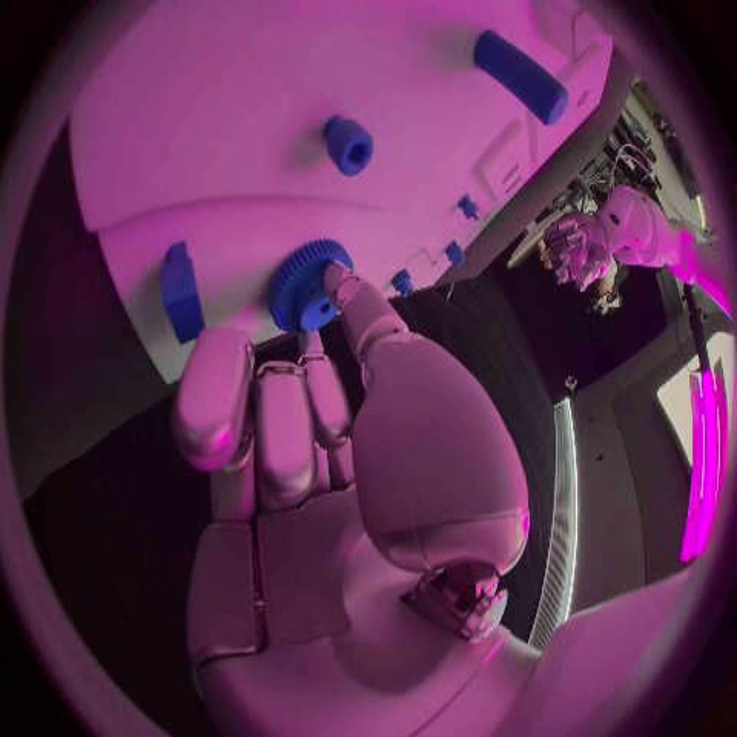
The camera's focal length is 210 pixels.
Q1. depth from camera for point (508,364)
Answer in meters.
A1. The depth is 1.407 meters.

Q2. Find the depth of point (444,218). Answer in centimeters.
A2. Roughly 17.2 centimeters from the viewpoint.

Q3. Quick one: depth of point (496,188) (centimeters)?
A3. Roughly 15.2 centimeters from the viewpoint.

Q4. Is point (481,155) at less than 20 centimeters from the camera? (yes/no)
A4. yes

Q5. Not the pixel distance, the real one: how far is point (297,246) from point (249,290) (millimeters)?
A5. Around 35 millimeters.

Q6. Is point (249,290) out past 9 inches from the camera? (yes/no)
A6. no

